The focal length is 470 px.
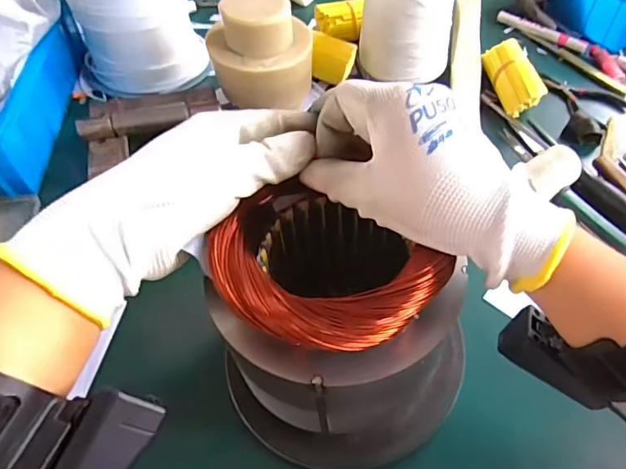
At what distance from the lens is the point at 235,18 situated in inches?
19.82

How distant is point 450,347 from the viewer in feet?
1.277

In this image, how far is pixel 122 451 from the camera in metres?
0.221

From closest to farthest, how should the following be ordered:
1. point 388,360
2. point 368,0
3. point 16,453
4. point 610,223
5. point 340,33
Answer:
point 16,453 → point 388,360 → point 610,223 → point 368,0 → point 340,33

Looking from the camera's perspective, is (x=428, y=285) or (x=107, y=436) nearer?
(x=107, y=436)

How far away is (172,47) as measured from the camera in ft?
2.022

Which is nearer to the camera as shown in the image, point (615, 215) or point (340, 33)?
point (615, 215)

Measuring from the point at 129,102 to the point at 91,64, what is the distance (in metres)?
0.100

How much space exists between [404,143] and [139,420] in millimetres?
174

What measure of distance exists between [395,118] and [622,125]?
0.539m

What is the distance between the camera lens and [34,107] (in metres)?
0.518

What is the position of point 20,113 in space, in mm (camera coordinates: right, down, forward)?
(-266, -113, 493)

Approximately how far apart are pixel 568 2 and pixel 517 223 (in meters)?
0.649

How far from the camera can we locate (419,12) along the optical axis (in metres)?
0.544

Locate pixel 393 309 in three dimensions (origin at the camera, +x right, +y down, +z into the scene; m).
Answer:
(0.043, 0.039, 0.238)

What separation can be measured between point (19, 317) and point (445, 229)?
18.6 cm

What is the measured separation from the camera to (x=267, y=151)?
25.9cm

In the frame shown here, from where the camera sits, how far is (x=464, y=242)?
219 mm

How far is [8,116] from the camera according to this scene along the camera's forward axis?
1.559 ft

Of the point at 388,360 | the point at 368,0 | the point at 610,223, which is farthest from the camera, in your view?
the point at 368,0

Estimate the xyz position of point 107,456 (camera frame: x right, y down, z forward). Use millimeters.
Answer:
(-86, 96, 219)

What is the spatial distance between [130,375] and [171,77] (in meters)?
0.376

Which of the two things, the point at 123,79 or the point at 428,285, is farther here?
the point at 123,79
